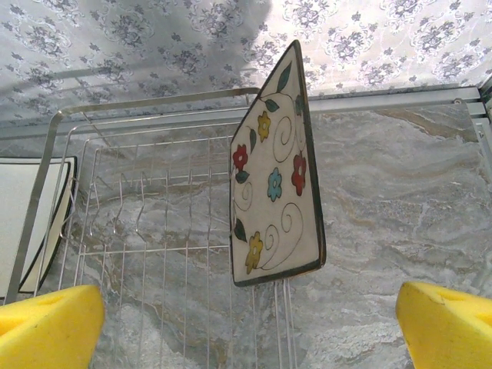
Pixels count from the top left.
Operator: Which way must you shift to be aligned with the dish rack near x=146, y=234: left or right? Tell me briefly.
Robot: Left, as far as I can tell.
Operator: Check: the flowered plate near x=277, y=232 lies to the left of the end effector?
Robot: no
Operator: Is the gripper going to be short of the flowered plate even after moving 0.4 m in the direction it points?
Robot: no
Operator: Along the approach direction, how far must the gripper still advance to reach the dish rack near x=146, y=234? Tell me briefly.
Robot: I'd say 0.311 m.
